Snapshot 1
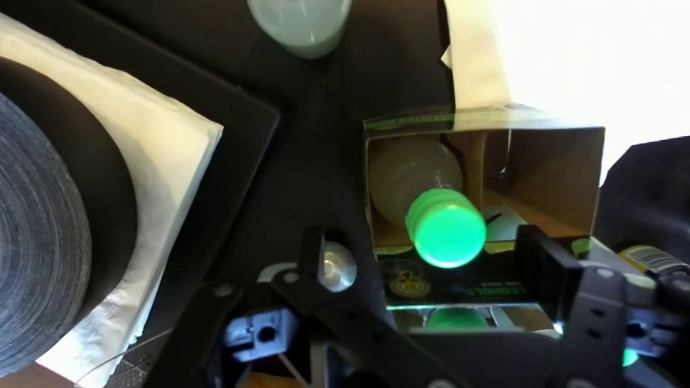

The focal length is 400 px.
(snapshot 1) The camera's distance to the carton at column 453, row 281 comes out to 6.4 inches.
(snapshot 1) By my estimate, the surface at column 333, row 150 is 11.6 inches from the camera.
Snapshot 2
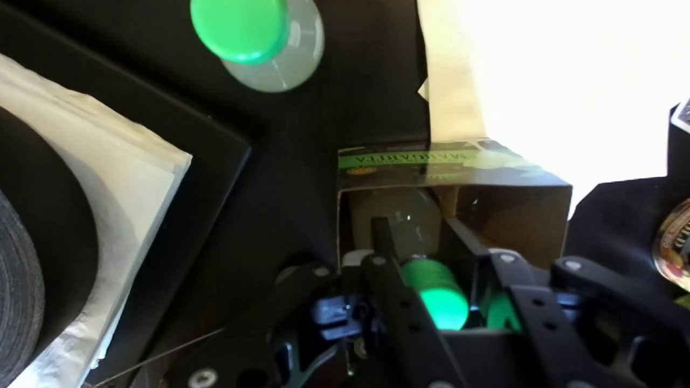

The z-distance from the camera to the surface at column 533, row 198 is 8.2 inches.
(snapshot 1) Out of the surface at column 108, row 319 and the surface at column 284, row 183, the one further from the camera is the surface at column 284, row 183.
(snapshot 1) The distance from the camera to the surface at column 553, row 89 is 11.2 inches.
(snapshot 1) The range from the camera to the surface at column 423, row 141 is 7.4 inches.
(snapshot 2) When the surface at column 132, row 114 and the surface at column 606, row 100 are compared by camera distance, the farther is the surface at column 606, row 100.
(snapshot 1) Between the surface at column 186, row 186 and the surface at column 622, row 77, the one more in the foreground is the surface at column 186, row 186.
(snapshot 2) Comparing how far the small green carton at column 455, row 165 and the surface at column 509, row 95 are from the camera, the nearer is the small green carton at column 455, row 165.
